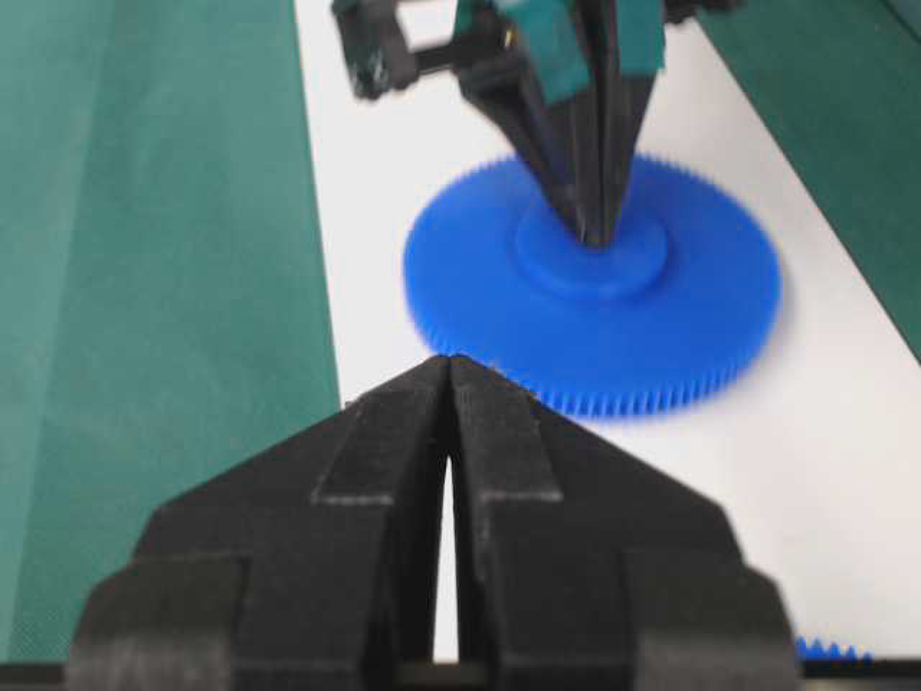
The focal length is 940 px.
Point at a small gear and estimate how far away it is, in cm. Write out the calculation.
Position in the image: (638, 327)
Endpoints: (406, 291), (780, 282)
Size in pixels = √((780 − 406)² + (291 − 282)²) = 374 px
Real size ≈ 14.4 cm
Distance from the camera = focal length × real size / size in pixels = 940 × 14.4 / 374 = 36.2 cm
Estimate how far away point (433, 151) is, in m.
0.440
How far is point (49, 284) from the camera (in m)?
0.395
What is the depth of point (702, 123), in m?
0.448
